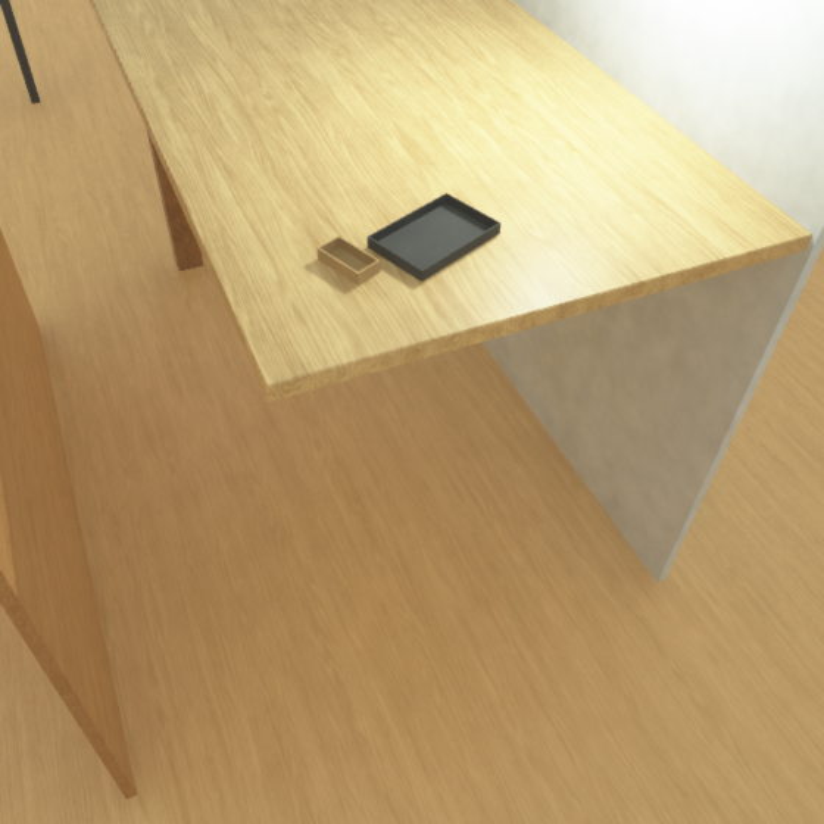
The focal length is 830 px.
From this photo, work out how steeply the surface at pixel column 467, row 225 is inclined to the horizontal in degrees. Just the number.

1

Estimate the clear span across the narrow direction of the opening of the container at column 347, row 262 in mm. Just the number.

35

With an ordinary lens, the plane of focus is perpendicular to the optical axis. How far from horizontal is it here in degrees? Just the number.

43

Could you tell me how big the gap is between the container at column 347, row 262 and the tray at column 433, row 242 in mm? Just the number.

26

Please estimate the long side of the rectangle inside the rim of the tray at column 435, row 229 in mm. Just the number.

156

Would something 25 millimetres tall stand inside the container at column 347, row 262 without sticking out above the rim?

no

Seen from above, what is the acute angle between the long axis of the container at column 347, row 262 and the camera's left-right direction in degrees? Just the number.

43

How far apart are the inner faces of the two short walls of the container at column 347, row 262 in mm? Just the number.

73

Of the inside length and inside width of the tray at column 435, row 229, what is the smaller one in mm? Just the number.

101

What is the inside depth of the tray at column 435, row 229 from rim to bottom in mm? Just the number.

16

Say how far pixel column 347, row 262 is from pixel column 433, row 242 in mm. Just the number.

127

